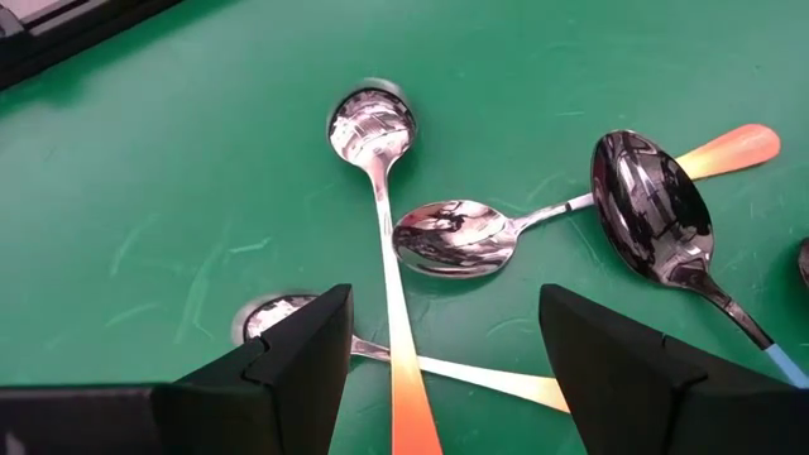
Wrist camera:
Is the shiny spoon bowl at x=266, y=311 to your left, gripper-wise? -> Yes
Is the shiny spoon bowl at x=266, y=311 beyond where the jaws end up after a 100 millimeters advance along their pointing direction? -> No
